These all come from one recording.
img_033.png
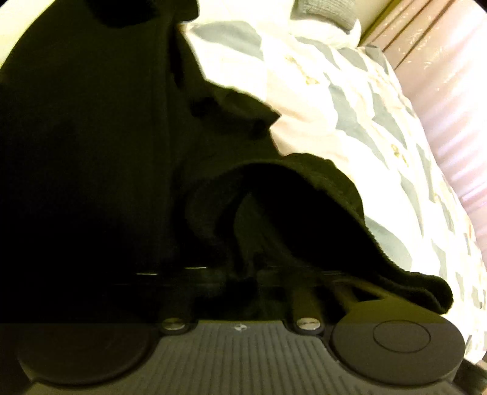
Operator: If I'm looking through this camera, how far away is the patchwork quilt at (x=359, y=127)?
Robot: Looks like 27.9 centimetres.
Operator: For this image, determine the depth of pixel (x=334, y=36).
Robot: I'd say 49.5 centimetres.
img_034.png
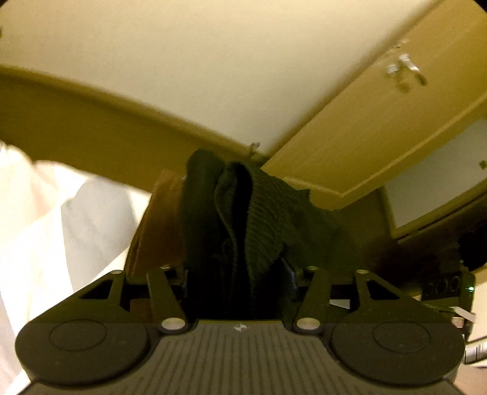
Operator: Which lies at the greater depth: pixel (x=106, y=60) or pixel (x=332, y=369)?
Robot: My answer is pixel (x=106, y=60).
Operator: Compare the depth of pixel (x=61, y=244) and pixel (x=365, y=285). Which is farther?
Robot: Pixel (x=61, y=244) is the farther one.
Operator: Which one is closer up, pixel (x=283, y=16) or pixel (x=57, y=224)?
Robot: Pixel (x=57, y=224) is closer to the camera.
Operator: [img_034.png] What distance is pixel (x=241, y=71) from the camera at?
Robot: Close to 94.2 centimetres.
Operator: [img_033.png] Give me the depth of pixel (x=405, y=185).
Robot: That's 36.5 centimetres.
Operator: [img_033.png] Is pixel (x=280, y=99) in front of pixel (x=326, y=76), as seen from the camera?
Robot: Yes.
